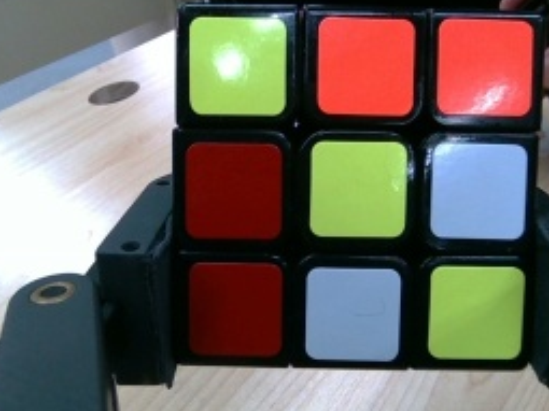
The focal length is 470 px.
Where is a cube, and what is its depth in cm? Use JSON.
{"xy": [358, 188], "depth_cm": 7.9}
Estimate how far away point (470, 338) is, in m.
0.08
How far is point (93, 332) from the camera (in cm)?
6.2
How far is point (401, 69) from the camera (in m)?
0.08
